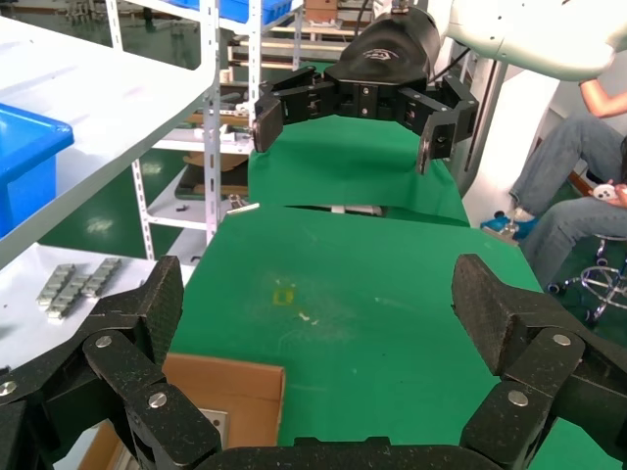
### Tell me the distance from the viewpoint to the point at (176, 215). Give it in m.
It's 1.711 m away.

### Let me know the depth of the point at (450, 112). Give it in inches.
The depth is 10.2 in.

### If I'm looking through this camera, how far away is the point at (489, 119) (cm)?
Its depth is about 179.0 cm.

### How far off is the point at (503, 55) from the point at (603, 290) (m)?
I get 2.019 m.

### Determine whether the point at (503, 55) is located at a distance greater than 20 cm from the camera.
Yep.

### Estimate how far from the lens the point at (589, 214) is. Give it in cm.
Somewhere near 162.7 cm.

